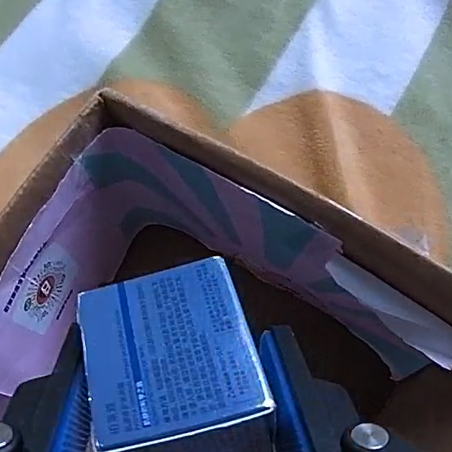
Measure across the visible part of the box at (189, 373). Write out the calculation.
Actual size ≈ 3.3 cm
Edge pixels: (90, 400), (257, 356)
Apparent size = √((257 − 90)² + (400 − 356)²) = 173 px
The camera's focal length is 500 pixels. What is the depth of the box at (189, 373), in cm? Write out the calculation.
Distance = focal length × actual size ÷ apparent size = 500 × 3.3 ÷ 173 = 9.5 cm
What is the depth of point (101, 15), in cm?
26.3
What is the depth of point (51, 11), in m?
0.269
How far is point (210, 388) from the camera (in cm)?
8.9
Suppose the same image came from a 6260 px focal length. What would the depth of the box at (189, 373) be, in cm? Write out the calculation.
Distance = focal length × actual size ÷ apparent size = 6260 × 3.3 ÷ 173 = 119.4 cm
